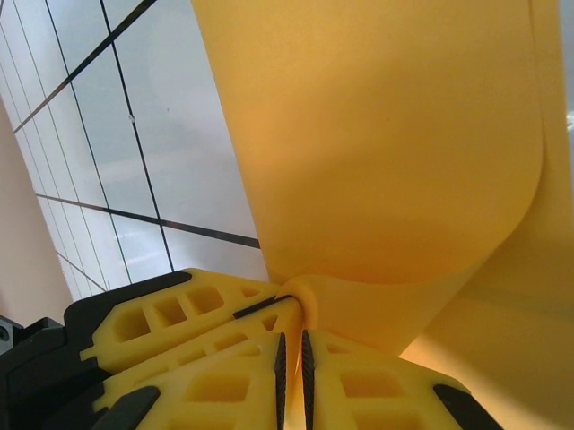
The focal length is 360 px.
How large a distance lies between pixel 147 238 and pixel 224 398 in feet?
0.598

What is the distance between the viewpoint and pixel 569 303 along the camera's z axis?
6.6cm

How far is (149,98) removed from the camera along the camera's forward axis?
169mm

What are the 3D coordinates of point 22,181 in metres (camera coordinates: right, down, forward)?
(-0.444, -0.063, 0.590)

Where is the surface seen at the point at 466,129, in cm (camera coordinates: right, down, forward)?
(3.6, -1.8, 6.9)

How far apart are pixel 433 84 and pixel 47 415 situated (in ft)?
0.409

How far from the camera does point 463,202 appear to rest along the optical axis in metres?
0.074

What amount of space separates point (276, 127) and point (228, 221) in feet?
0.177

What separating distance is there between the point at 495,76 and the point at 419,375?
0.057 m

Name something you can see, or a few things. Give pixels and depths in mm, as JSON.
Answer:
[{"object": "sheet", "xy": [386, 134], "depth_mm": 83}]

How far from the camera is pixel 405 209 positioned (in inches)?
3.34

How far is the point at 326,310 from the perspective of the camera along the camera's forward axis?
0.115 meters

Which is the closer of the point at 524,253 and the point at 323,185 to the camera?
the point at 524,253

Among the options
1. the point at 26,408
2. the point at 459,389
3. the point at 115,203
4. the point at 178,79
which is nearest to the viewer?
the point at 459,389

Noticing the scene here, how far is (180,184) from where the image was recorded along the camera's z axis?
6.76 inches

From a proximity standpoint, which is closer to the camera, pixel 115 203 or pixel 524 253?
pixel 524 253

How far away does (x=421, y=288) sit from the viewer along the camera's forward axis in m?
0.088

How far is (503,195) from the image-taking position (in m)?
0.068
